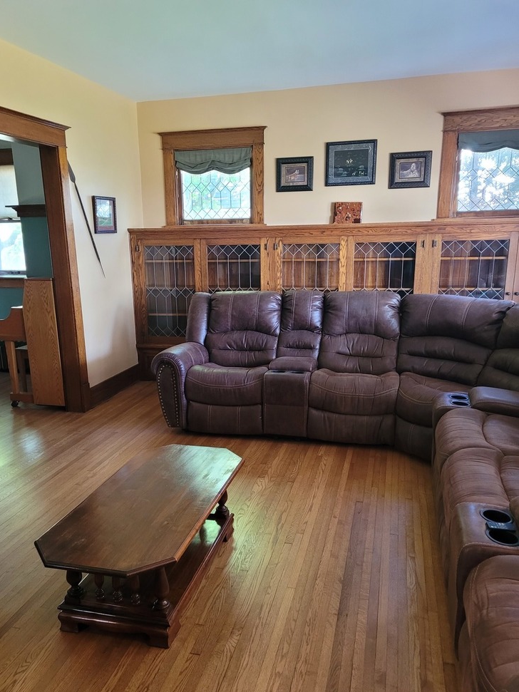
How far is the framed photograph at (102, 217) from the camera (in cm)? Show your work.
Edge pixels: (103, 196), (105, 234)
True span ≈ 33.5 cm
Apparent span = sqrt((105 - 103)^2 + (234 - 196)^2) = 38 px
Focal length ≈ 580 px
Distance = focal length * true span / apparent span = 580 * 33.5 / 38 = 511.3 cm
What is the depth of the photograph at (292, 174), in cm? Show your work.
Edge pixels: (276, 174), (313, 174)
True span ≈ 34.7 cm
Apparent span = 313 - 276 = 37 px
Distance = focal length * true span / apparent span = 580 * 34.7 / 37 = 543.9 cm
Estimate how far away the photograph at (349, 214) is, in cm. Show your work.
Edge pixels: (332, 213), (362, 213)
True span ≈ 27.5 cm
Apparent span = 362 - 332 = 30 px
Distance = focal length * true span / apparent span = 580 * 27.5 / 30 = 531.7 cm
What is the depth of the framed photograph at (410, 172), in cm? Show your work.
Edge pixels: (389, 169), (431, 169)
True span ≈ 37.4 cm
Apparent span = 431 - 389 = 42 px
Distance = focal length * true span / apparent span = 580 * 37.4 / 42 = 516.5 cm
